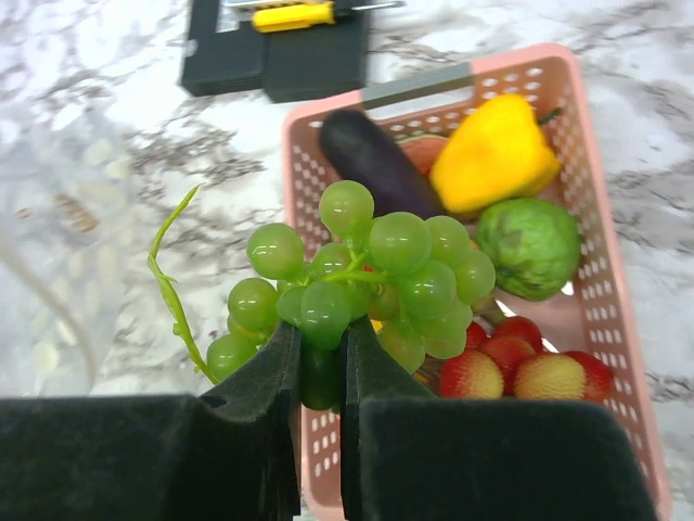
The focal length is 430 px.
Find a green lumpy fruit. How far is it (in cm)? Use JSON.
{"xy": [528, 236], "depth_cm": 27.3}
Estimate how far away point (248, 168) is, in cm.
43.1
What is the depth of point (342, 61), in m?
0.393
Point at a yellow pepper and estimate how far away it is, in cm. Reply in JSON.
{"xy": [497, 157], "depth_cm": 29.3}
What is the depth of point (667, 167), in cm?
32.1
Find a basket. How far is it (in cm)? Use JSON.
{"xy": [589, 319], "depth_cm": 30.0}
